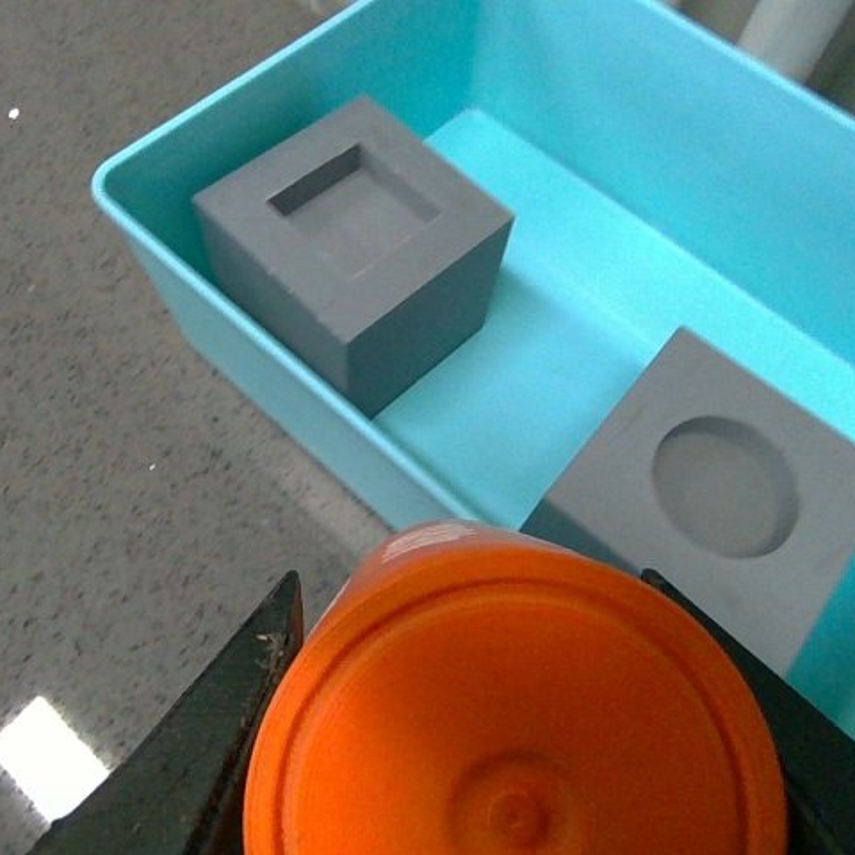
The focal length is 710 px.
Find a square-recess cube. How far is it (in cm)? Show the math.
Pixel: (348, 239)
Endpoints: (258, 158), (466, 338)
Size in pixels = √((466 - 258)² + (338 - 158)²) = 275 px
Actual size ≈ 11.9 cm
Depth = focal length · actual size / size in pixels = 710 · 11.9 / 275 = 30.7 cm
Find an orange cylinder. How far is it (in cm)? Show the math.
Pixel: (494, 695)
Endpoints: (280, 688), (747, 688)
Size in pixels = 747 - 280 = 467 px
Actual size ≈ 4.3 cm
Depth = focal length · actual size / size in pixels = 710 · 4.3 / 467 = 6.5 cm
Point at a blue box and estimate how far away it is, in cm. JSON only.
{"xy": [684, 191], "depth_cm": 35.6}
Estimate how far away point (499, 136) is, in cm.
40.7
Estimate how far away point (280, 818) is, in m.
0.065
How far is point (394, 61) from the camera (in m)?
0.337
